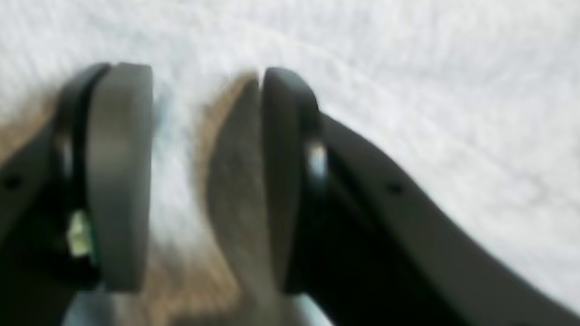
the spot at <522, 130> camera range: 13.2 centimeters.
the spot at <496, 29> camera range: 12.4 centimeters.
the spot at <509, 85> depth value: 12.9 centimeters.
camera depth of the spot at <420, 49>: 12.0 centimeters.
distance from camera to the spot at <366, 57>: 11.8 centimeters.
